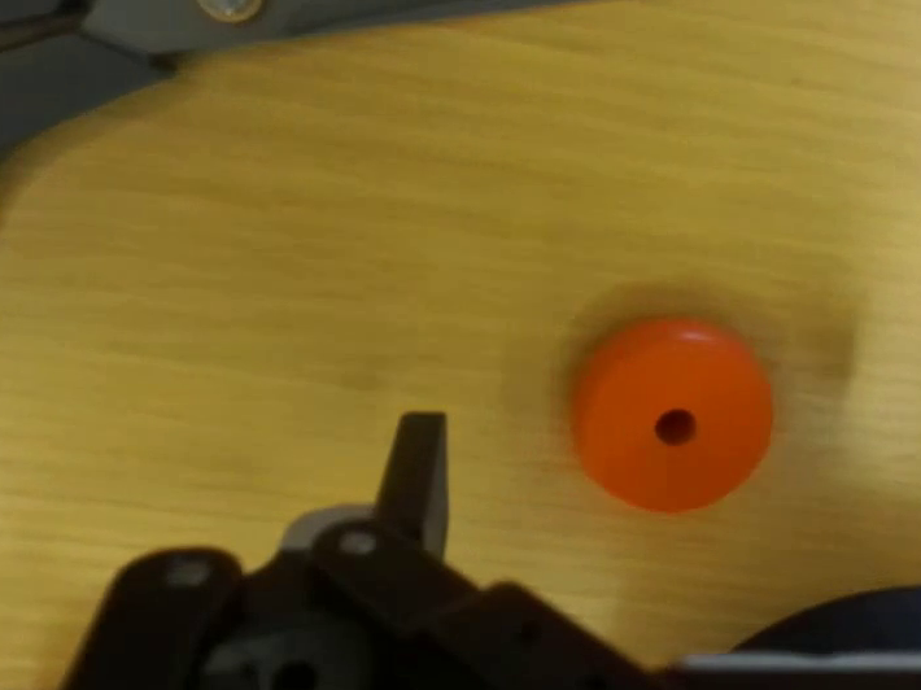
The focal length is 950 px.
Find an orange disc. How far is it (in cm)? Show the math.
Location: (673, 406)
Opposite edges: (574, 415), (772, 415)
Size in the image = 772 - 574 = 198 px
Physical size ~ 3.6 cm
Distance from the camera = focal length * physical size / size in the image = 950 * 3.6 / 198 = 17.3 cm
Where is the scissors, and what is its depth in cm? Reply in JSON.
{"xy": [132, 1], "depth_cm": 14.4}
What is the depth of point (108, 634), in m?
0.097
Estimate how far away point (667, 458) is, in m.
0.175
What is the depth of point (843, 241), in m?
0.173
